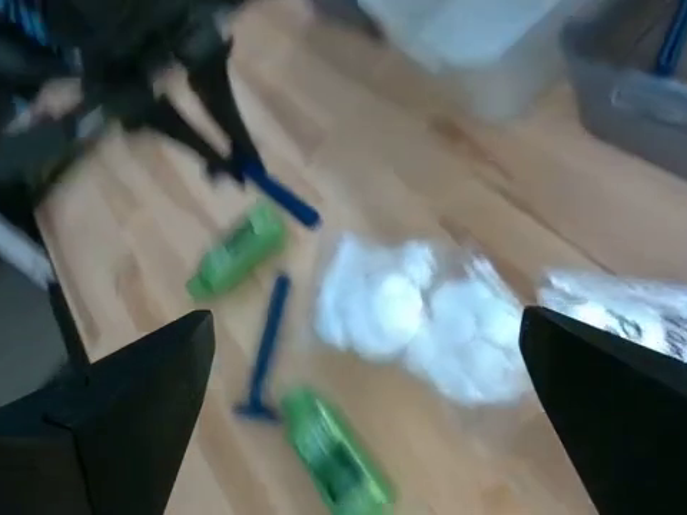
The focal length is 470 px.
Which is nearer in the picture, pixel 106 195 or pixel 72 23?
pixel 72 23

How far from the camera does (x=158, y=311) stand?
43.2cm

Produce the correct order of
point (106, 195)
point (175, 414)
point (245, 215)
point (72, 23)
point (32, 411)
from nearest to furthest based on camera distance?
1. point (32, 411)
2. point (175, 414)
3. point (72, 23)
4. point (245, 215)
5. point (106, 195)

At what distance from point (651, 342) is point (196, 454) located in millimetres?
319

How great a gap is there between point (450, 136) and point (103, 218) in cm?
38.6

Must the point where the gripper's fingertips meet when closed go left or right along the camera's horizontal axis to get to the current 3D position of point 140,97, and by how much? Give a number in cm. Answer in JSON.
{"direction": "left", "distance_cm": 11.5}

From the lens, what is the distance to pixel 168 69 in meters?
0.254

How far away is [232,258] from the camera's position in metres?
0.379

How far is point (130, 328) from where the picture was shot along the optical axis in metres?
0.441

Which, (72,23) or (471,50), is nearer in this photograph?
(72,23)

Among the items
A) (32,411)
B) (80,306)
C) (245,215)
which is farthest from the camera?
(80,306)

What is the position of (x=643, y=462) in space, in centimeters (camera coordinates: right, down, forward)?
(5.0, 3.4, 7.8)

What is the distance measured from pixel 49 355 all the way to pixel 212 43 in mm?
399

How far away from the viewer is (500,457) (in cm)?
27.4

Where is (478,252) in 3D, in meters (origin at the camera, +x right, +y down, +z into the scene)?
(0.092, -0.003, 0.319)

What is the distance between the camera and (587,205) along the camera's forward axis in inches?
11.77

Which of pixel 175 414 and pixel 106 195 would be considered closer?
pixel 175 414

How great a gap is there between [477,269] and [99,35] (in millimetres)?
251

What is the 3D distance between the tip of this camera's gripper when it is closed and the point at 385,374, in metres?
0.219

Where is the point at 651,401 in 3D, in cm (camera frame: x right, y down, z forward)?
(5.0, 2.3, 7.6)

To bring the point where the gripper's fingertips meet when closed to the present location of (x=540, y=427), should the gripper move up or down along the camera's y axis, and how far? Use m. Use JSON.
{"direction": "down", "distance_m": 0.080}

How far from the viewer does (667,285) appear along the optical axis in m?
0.264

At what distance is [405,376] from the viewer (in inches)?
12.30

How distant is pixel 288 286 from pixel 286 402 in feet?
0.307

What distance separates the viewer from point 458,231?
0.330m

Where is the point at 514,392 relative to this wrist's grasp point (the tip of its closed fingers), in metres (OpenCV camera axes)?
(0.091, 0.060, 0.162)

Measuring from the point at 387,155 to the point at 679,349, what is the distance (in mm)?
234
